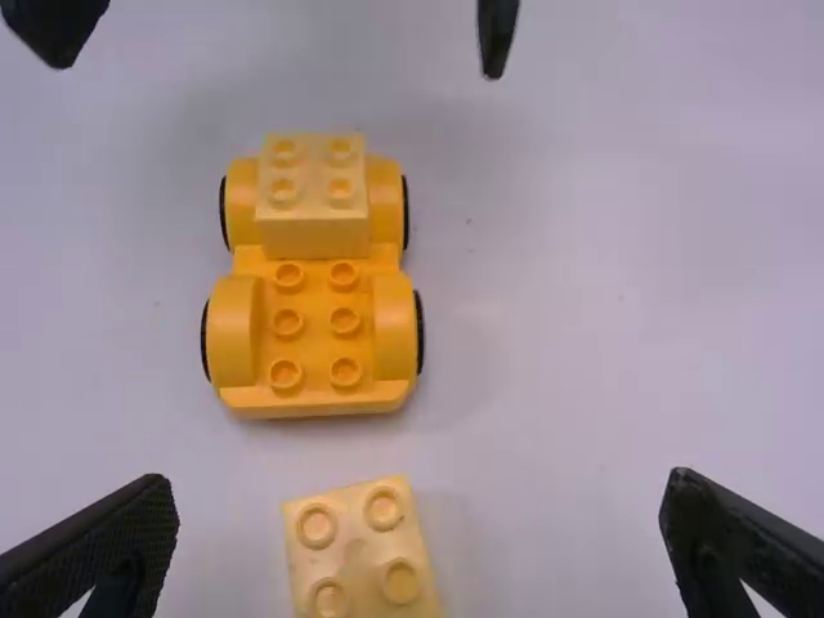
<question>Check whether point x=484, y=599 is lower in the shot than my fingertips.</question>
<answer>Yes</answer>
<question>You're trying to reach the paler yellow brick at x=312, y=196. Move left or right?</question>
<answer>Left</answer>
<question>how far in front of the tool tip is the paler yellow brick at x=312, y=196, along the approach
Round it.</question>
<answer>8 cm</answer>
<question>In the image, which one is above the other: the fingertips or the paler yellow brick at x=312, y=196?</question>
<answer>The paler yellow brick at x=312, y=196</answer>
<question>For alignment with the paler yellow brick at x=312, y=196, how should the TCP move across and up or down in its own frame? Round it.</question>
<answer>3 cm left, then 4 cm up</answer>
